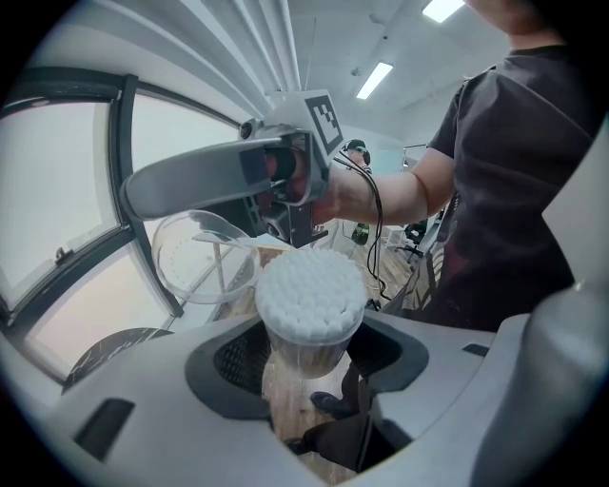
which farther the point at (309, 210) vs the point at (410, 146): the point at (410, 146)
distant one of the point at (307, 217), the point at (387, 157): the point at (387, 157)
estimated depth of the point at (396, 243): 2.6 metres
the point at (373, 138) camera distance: 2.9 metres
